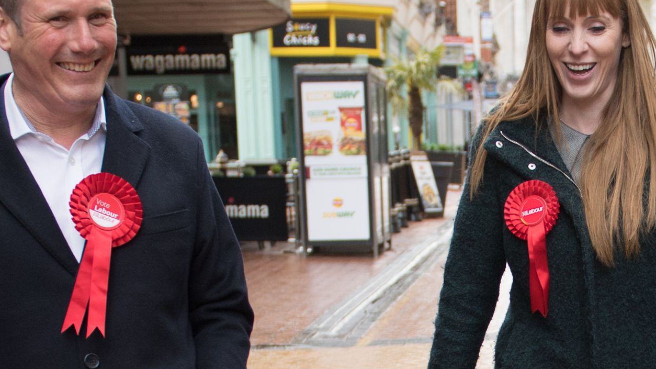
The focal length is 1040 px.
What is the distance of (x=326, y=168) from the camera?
13352 mm

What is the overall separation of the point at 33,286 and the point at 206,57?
12.8 m

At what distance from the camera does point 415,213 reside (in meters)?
18.6

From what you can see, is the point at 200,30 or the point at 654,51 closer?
the point at 654,51

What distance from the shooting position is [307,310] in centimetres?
960

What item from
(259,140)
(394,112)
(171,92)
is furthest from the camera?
(394,112)

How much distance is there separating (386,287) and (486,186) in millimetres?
8341

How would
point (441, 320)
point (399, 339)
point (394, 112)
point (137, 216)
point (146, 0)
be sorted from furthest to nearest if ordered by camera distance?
point (394, 112) > point (146, 0) > point (399, 339) > point (441, 320) > point (137, 216)

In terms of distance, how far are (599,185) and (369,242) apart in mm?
11022

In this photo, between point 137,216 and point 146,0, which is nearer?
point 137,216

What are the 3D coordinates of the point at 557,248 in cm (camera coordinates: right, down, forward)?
(52, 15, 235)

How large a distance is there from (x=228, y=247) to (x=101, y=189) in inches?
14.5

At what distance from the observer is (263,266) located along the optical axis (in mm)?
12639

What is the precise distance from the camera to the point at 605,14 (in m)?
2.41

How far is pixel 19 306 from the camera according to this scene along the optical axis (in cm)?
206

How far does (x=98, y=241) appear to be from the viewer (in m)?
2.07

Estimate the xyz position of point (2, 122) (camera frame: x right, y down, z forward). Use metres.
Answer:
(-0.67, -0.13, 2.16)

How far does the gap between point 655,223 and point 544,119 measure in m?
0.40

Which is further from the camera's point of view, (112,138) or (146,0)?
(146,0)

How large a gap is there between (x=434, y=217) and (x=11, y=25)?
669 inches

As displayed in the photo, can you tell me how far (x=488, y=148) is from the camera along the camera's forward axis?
2493mm

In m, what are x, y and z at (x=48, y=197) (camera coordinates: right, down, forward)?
(-0.58, 0.03, 2.17)

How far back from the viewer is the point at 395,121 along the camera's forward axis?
3308 centimetres
